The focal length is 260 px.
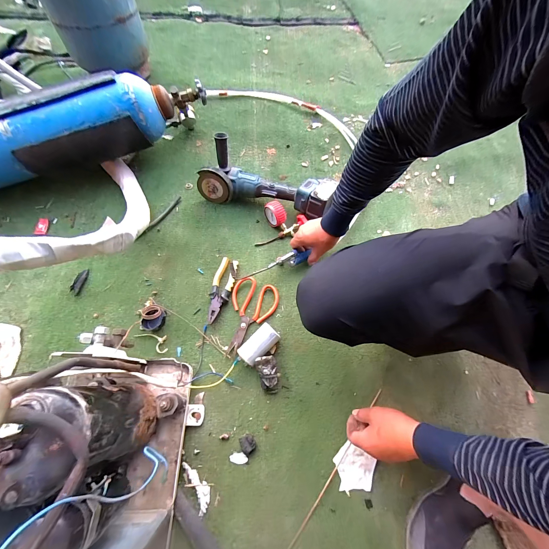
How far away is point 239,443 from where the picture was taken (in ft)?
1.780

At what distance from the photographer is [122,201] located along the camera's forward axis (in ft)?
2.465

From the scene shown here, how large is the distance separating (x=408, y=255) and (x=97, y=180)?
0.859m

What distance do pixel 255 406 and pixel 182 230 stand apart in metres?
0.484

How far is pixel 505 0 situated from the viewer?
19.6 cm

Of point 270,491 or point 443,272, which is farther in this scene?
point 270,491

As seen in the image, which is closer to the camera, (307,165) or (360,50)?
(307,165)

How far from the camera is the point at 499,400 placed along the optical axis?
2.002 ft

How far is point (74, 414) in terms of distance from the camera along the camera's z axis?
31.9cm

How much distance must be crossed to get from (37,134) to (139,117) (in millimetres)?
249

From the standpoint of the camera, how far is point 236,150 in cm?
83.9

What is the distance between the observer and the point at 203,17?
3.727 ft

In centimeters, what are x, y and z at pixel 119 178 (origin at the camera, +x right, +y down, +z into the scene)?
(-44.6, -27.6, 74.2)

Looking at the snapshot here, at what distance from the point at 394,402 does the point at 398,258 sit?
1.306 feet

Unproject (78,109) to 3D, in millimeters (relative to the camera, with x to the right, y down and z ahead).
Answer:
(-477, -402, 631)

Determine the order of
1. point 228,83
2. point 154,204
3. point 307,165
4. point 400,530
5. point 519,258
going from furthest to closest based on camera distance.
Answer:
point 228,83
point 307,165
point 154,204
point 400,530
point 519,258

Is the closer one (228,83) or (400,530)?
(400,530)

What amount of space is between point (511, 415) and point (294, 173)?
851mm

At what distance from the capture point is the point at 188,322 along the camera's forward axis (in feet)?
2.092

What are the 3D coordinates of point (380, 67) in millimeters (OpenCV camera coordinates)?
(411, -805, 996)

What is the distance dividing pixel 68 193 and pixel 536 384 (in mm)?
1108

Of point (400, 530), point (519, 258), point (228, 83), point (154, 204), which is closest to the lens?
point (519, 258)

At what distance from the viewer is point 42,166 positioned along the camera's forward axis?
672mm
